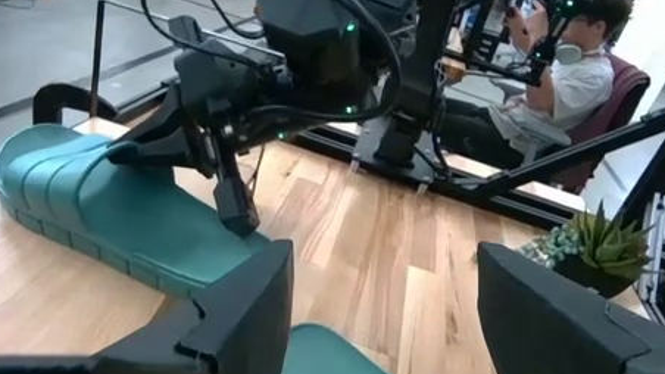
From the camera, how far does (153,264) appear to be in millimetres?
372

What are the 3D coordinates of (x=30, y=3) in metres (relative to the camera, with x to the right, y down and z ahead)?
(-2.323, -1.410, 3.699)

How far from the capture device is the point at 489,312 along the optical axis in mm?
93

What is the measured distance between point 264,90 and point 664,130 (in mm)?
572

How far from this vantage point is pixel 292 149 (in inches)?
29.38

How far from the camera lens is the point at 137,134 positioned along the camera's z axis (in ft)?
1.34

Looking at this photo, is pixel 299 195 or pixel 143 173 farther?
pixel 299 195

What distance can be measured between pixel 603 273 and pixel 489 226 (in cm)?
17.8

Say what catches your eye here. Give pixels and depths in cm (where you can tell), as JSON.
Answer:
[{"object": "shelf board", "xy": [74, 193], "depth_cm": 37.1}, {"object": "seated person", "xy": [567, 66]}]

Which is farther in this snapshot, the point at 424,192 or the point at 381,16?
the point at 424,192

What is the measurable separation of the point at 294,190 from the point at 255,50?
0.28m

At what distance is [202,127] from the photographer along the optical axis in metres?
0.38

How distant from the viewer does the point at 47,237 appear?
0.40 m

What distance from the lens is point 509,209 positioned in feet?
2.43

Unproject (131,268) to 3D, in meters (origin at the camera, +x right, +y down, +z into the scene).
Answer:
(-0.158, 0.064, 0.381)

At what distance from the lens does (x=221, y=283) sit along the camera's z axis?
83mm

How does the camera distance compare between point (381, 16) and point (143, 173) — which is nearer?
point (381, 16)

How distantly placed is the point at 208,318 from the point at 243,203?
1.085 ft
